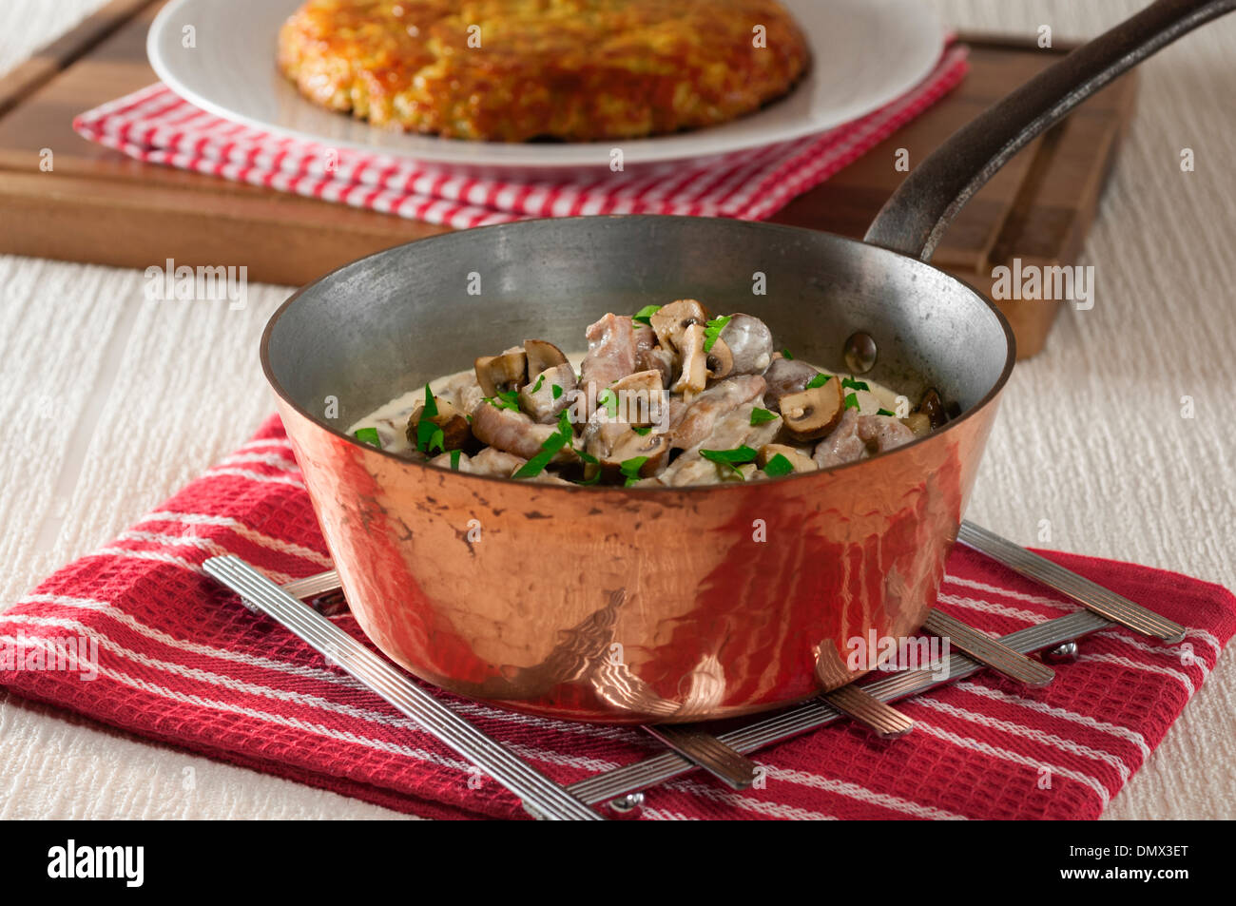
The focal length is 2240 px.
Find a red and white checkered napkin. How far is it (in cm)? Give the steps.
Location: (493, 199)
Edge pixels: (73, 125), (951, 87)
Size in pixels = √((951 - 73)² + (125 - 87)²) = 879 px
Real size ≈ 36.5 cm
Distance from the camera = focal length · real size / size in pixels = 2240 · 36.5 / 879 = 93.0 cm
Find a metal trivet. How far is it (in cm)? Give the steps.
Location: (692, 738)
Edge pixels: (210, 575), (1182, 634)
Size in pixels = √((1182 - 210)² + (634 - 575)²) = 974 px
Real size ≈ 25.3 cm
Distance from the camera = focal length · real size / size in pixels = 2240 · 25.3 / 974 = 58.2 cm
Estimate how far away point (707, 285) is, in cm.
66.8
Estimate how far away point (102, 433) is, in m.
0.784
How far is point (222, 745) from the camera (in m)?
0.569
